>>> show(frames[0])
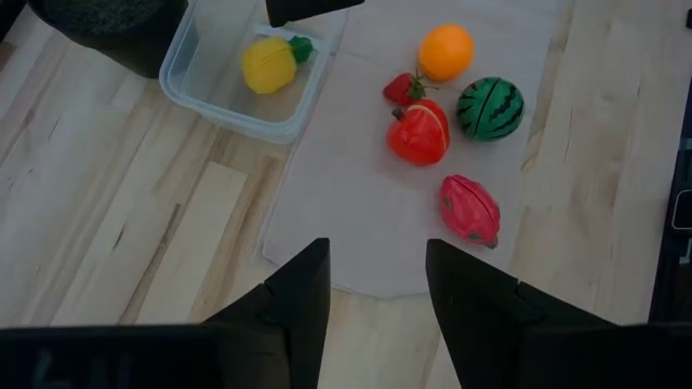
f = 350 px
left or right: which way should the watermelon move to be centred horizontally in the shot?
left
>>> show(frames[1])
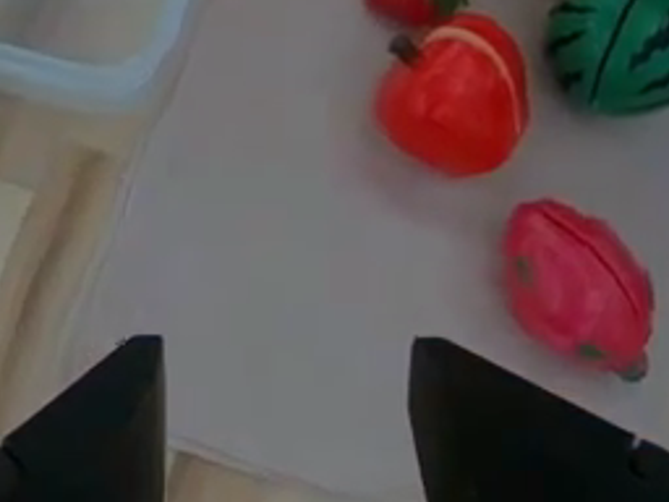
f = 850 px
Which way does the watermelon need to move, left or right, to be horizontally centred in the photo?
left
